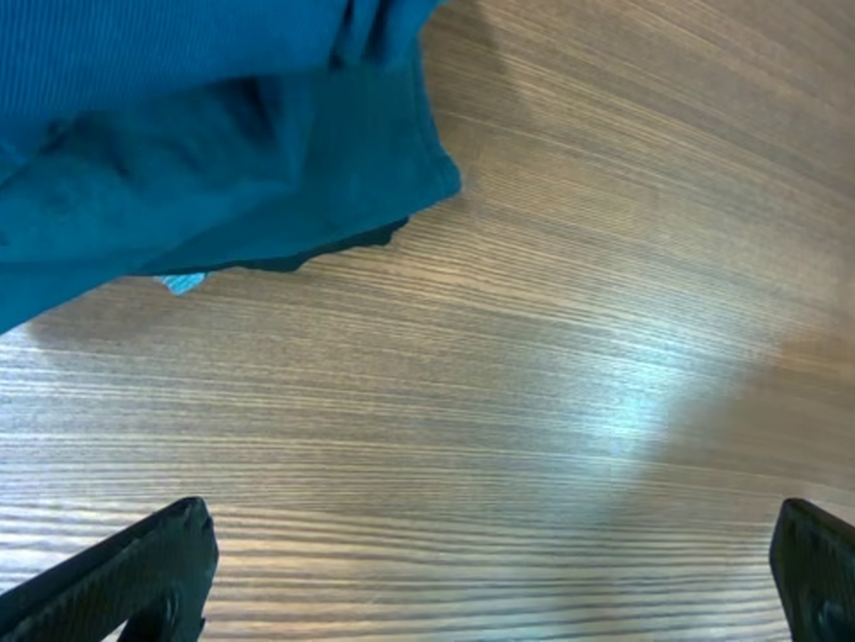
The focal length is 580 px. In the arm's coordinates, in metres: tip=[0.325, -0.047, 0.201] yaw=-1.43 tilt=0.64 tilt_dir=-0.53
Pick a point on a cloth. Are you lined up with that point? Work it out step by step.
Cloth: at (250, 172)
Going straight down, the gripper lands at: (314, 398)
Error right in the picture ≈ -0.034 m
Error up in the picture ≈ 0.086 m
Picture right, in the arm's axes = (cos(yaw), sin(yaw)) = (cos(-1.43), sin(-1.43)) = (0.140, -0.990)
Picture up, in the arm's axes = (-sin(yaw), cos(yaw)) = (0.990, 0.140)
Move = error right * picture right + error up * picture up = -0.034 * (0.140, -0.990) + 0.086 * (0.990, 0.140) = (0.080, 0.046) m
Target = tip + move = (0.325, -0.047) + (0.080, 0.046) = (0.405, -0.001) m
Length of the move = sqrt(0.080^2 + 0.046^2) = 0.092 m
Lined up (within 0.02 m)? 0.092 >= 0.02, so no
